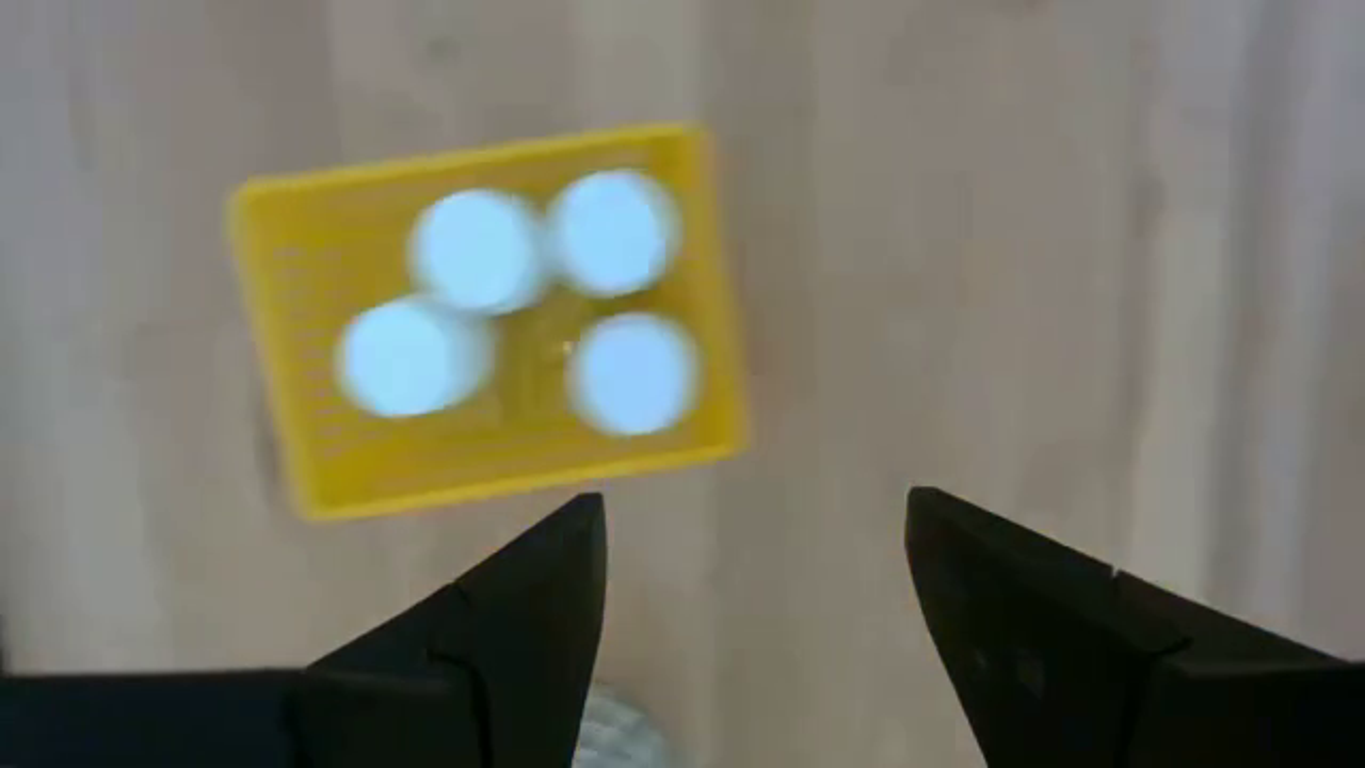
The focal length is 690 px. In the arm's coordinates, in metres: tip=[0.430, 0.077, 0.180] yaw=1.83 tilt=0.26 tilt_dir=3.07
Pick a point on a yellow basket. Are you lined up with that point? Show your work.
Yellow basket: pixel (320, 222)
Spot straight below the gripper: (690, 413)
Error right in the image ≈ -0.129 m
Error up in the image ≈ 0.065 m
Image right, in the arm's axes = (cos(yaw), sin(yaw)) = (cos(1.83), sin(1.83)) = (-0.256, 0.967)
Image up, in the arm's axes = (-sin(yaw), cos(yaw)) = (-0.967, -0.256)
Move = error right × image right + error up × image up = -0.129 × (-0.256, 0.967) + 0.065 × (-0.967, -0.256) = (-0.030, -0.141) m
Target = tip + move = (0.430, 0.077) + (-0.030, -0.141) = (0.400, -0.064) m
Distance to move = √((-0.030)² + (-0.141)²) = 0.144 m
Lined up (within 0.02 m)? 0.144 ≥ 0.02, so no
